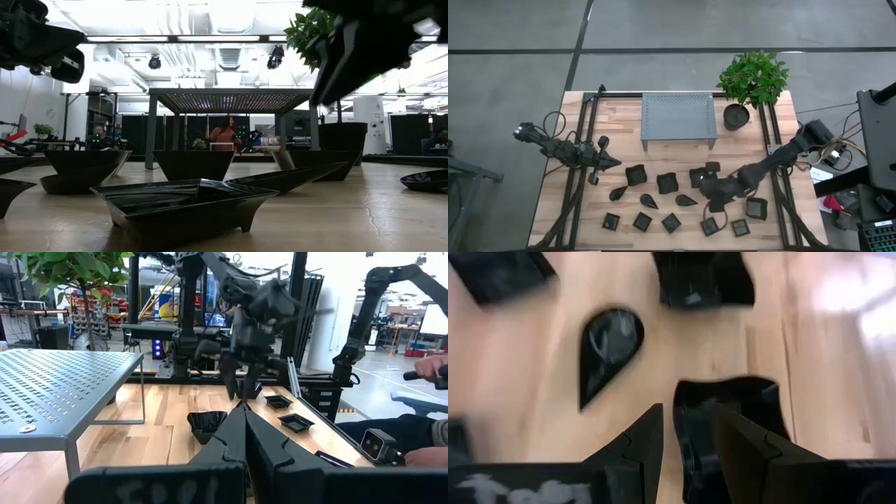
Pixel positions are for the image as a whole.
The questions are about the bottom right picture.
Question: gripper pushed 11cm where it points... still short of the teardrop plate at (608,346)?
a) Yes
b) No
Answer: b)

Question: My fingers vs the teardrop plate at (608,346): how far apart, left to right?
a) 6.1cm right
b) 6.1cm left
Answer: b)

